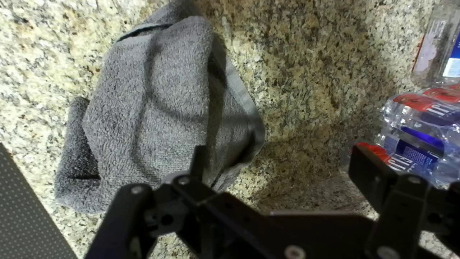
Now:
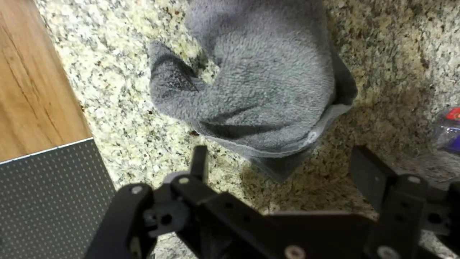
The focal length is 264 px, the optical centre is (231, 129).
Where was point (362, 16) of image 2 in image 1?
[277, 67]
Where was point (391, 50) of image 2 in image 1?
[304, 95]
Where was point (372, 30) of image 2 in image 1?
[286, 79]
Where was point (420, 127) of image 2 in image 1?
[331, 155]
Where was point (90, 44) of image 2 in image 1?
[12, 100]
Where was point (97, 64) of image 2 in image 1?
[22, 117]
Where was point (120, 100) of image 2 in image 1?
[48, 146]
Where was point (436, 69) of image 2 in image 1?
[345, 109]
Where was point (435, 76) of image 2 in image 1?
[344, 114]
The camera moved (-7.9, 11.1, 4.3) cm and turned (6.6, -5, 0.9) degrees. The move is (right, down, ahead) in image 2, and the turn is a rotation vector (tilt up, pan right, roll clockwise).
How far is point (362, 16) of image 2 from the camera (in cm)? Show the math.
Match in image 1: (277, 67)
Lens distortion: small
Without the rotation = (277, 67) rotated by (-6.6, 5, -0.9) degrees = (299, 97)
Shift in y = 97 - 16 = 81 px
Pixels from centre = 97 - 129 = -32 px
Depth = (focal length * move down - pixels from centre * move ahead) / shift = (264 * 11.1 - (-32) * 4.3) / 81 = (2930.4 - (-137.6)) / 81 = 3068 / 81 = 37.9 cm
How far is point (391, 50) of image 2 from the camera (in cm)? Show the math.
Match in image 1: (304, 95)
Lens distortion: small
Without the rotation = (304, 95) rotated by (-6.6, 5, -0.9) degrees = (328, 124)
Shift in y = 124 - 50 = 74 px
Pixels from centre = 124 - 129 = -5 px
Depth = (focal length * move down - pixels from centre * move ahead) / shift = (264 * 11.1 - (-5) * 4.3) / 74 = (2930.4 - (-21.5)) / 74 = 2951.9 / 74 = 39.9 cm
